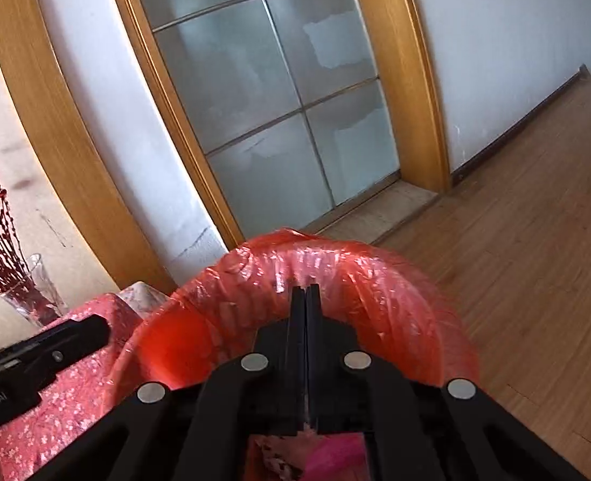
From the camera's point of view, is pixel column 488, row 92 or pixel column 211, row 221 farther away?
A) pixel column 211, row 221
B) pixel column 488, row 92
Answer: B
which of pixel column 227, row 105 and pixel column 324, row 183 does the camera see from farther away
A) pixel column 227, row 105
B) pixel column 324, row 183
Answer: B
Does pixel column 485, row 255 appear closer to the camera than pixel column 368, row 39 in this picture?
A) Yes
B) No
Answer: A
What distance separates pixel column 464, row 66 from the camera?
A) 11 ft
B) 4 ft
C) 7 ft
Answer: B
Give me the direct distance from pixel column 485, row 255 to pixel column 211, row 221.
A) 3 ft
B) 5 ft
Answer: A
I want to know how far pixel column 488, row 92 is from pixel column 227, row 105.
A) 4 ft
B) 15 ft
C) 8 ft
Answer: A
